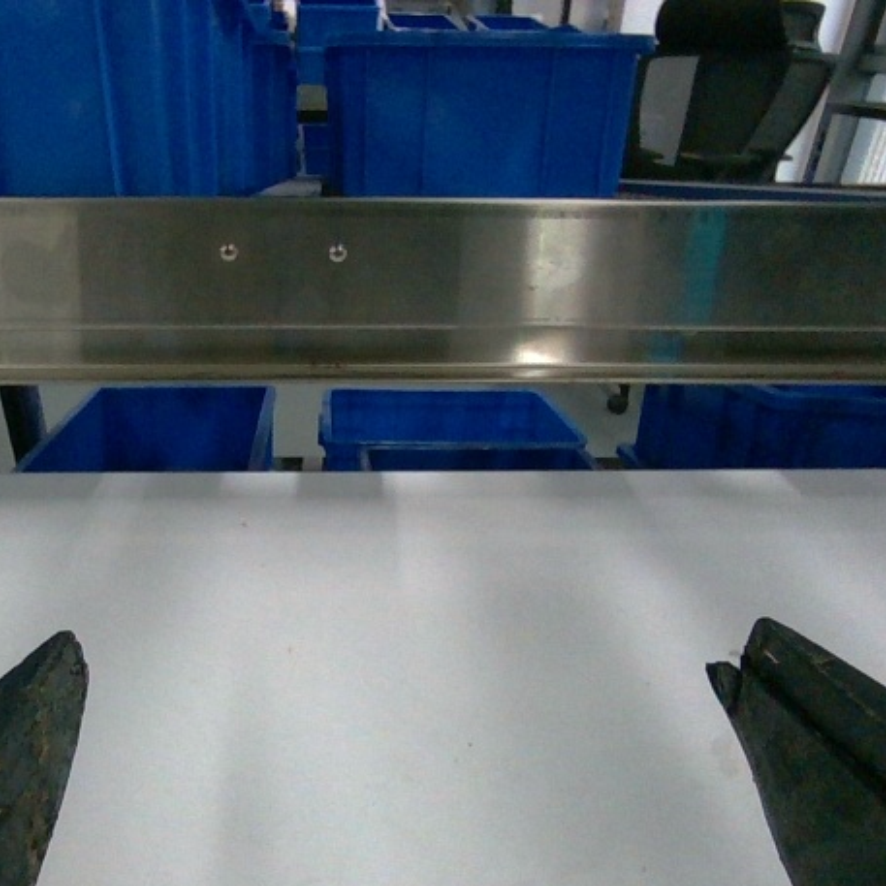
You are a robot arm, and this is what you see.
Give the along-axis distance from the fingertip plane to the horizontal steel rail at <328, 282>. [mm]
342
sideways move needed to align with the horizontal steel rail at <328, 282> (mm)? Positive means right.
-17
